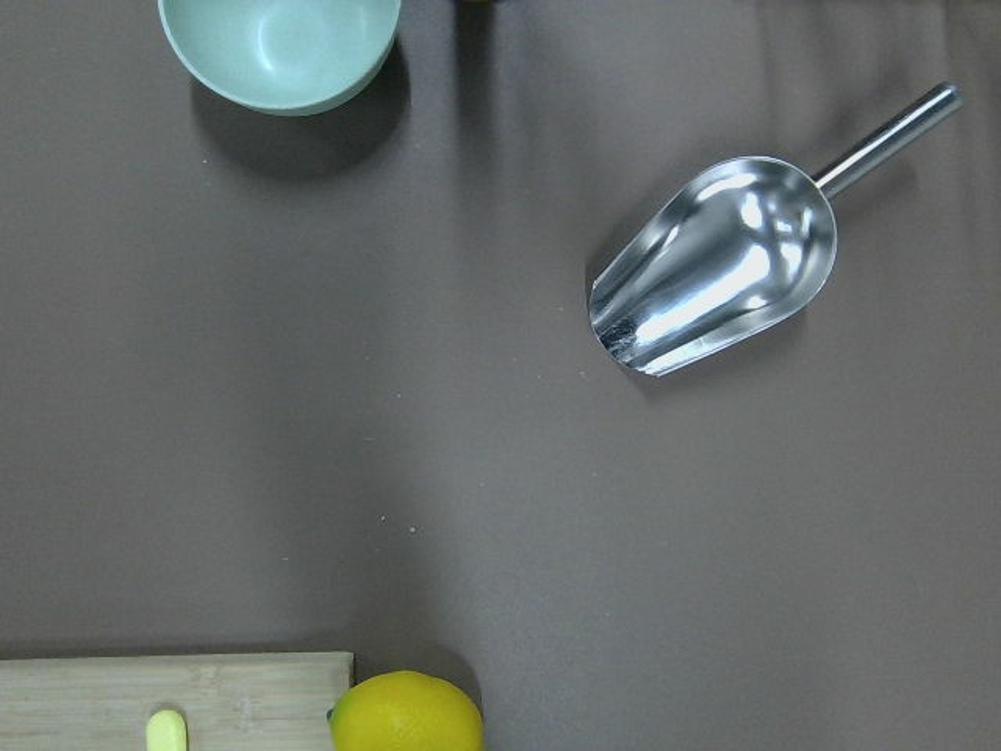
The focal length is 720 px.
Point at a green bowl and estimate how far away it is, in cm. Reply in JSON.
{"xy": [272, 55], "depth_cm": 44.4}
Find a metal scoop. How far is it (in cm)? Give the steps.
Pixel: (735, 254)
Opposite edges: (749, 157), (816, 291)
Span in the image = √((816 − 749)² + (291 − 157)²) = 150 px
Real span ≈ 8.7 cm
Depth = focal length × real span / span in the image = 720 × 8.7 / 150 = 41.8 cm
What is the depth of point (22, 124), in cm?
44.9
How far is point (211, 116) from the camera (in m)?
0.451
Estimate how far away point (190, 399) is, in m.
0.447
